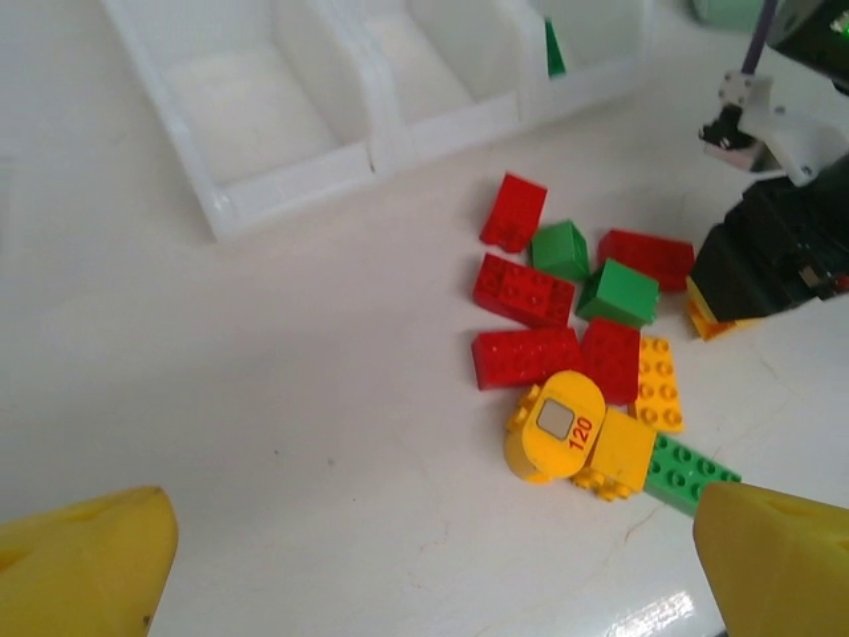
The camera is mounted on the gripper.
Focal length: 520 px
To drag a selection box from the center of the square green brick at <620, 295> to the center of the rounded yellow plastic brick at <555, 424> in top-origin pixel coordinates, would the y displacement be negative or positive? positive
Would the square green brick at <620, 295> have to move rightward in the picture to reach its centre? no
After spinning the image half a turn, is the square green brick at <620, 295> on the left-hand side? yes
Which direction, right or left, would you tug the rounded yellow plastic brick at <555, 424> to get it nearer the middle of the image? left
